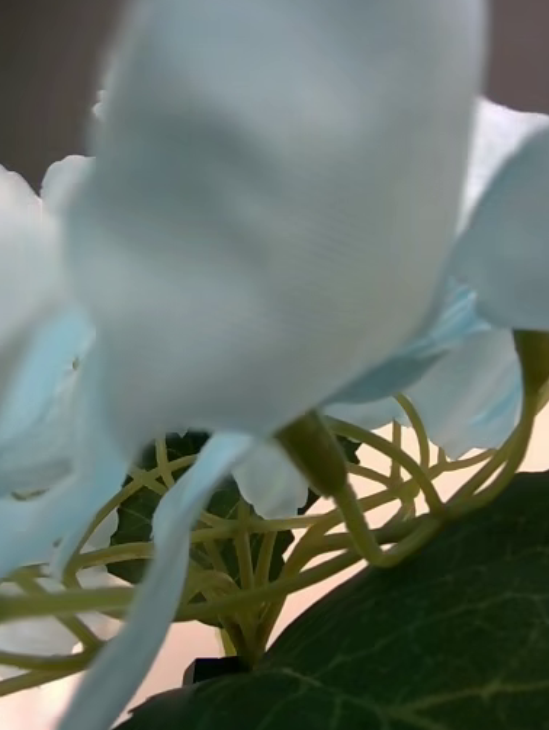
### How far off is the spot at pixel 520,47 from whoever took this picture? Use m. No need to be exact.
0.9 m

### In this picture, how far from the camera is the spot at pixel 100,13? Use m. No need to be exact.
1.4 m

### Report the depth value at the spot at pixel 54,86. Use m. No need to be exact.
1.4 m

